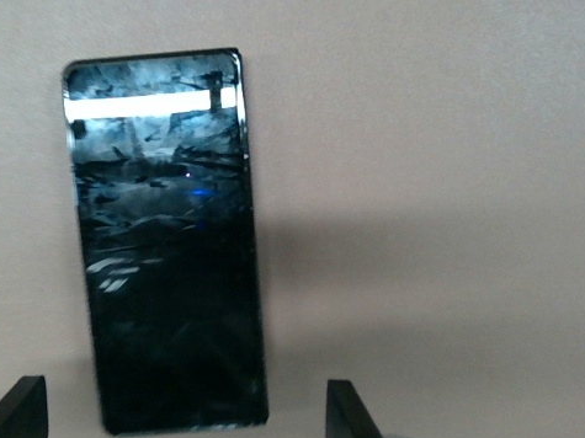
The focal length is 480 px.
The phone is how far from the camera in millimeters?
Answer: 185 mm
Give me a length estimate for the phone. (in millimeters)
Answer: 153 mm
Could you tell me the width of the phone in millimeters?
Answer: 69 mm
